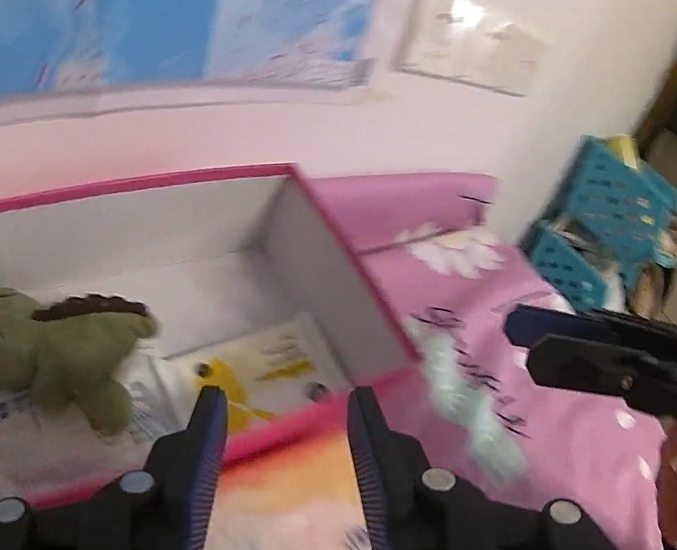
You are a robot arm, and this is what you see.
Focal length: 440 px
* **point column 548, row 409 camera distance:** 38 cm
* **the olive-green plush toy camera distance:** 20 cm
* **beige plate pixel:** not visible
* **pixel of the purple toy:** no purple toy in this image
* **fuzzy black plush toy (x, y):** no fuzzy black plush toy visible
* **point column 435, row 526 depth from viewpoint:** 7 cm
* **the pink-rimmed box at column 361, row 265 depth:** 28 cm
